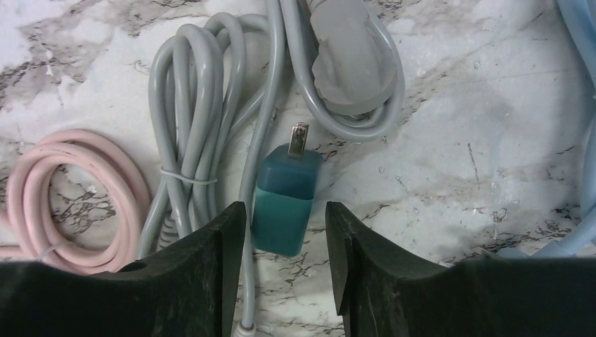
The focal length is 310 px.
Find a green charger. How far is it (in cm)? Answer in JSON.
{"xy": [290, 168], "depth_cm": 13.3}
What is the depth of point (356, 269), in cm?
8.1
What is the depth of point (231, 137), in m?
0.17
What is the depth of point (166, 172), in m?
0.15
